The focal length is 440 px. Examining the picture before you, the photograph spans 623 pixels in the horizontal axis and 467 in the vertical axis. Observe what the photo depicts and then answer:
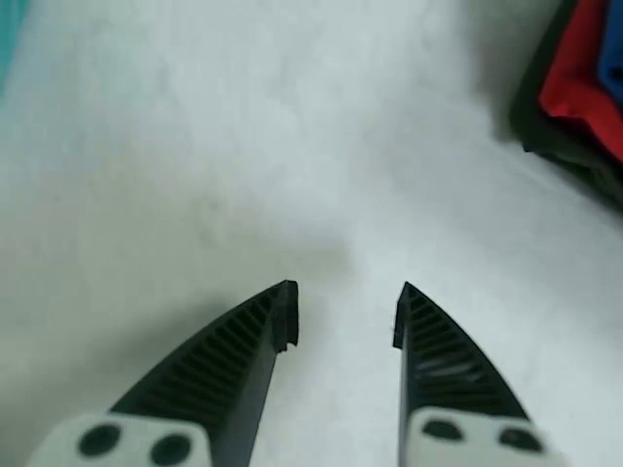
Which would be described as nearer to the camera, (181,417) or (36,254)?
(181,417)

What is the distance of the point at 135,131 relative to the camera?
0.445 feet

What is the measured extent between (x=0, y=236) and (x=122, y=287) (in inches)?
1.42

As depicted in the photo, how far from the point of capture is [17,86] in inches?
5.11

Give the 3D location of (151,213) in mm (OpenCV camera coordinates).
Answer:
(-52, -6, 134)

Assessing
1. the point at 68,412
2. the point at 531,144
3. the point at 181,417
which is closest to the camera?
the point at 181,417

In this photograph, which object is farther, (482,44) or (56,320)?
(482,44)

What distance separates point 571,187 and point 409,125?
0.068 m

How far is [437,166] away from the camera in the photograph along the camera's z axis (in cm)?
15.6

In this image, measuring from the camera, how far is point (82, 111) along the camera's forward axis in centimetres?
13.3

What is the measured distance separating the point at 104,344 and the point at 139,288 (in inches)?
0.72

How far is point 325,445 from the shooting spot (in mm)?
137

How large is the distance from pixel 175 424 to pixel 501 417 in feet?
0.188

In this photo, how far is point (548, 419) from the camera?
0.154 meters

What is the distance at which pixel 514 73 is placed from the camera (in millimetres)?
166

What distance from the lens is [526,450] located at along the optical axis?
71 mm

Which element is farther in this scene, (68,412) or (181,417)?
(68,412)

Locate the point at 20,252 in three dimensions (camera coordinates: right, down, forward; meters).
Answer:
(-0.086, 0.005, 0.125)

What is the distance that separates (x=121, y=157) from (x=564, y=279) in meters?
0.157

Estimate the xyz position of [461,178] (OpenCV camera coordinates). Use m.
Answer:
(0.050, -0.020, 0.157)

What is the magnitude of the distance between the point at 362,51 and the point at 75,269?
117mm

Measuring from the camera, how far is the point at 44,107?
13.1 centimetres

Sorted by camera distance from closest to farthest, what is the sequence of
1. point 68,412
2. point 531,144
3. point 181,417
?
point 181,417 → point 68,412 → point 531,144
